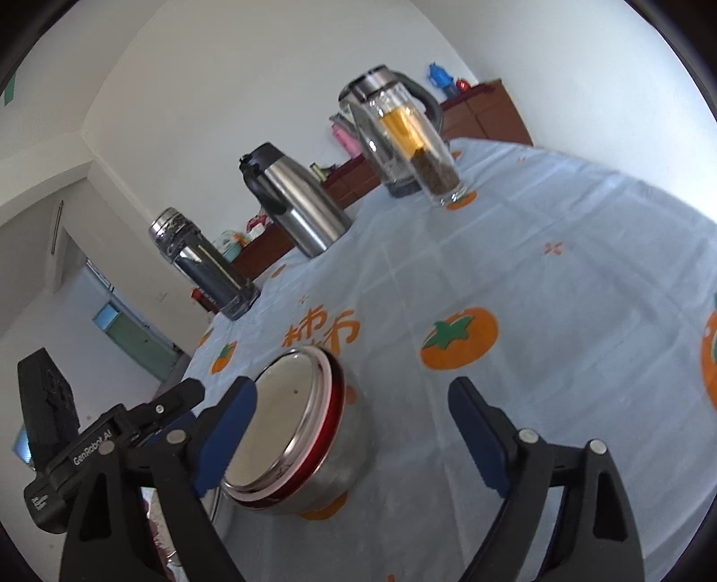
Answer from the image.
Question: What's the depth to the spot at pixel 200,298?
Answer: 2621 millimetres

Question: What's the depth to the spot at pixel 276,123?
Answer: 2049 millimetres

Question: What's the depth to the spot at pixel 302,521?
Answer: 155 millimetres

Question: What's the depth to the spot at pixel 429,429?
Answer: 158 millimetres

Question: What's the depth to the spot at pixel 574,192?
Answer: 196 millimetres

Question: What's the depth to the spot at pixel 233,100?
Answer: 1868 millimetres

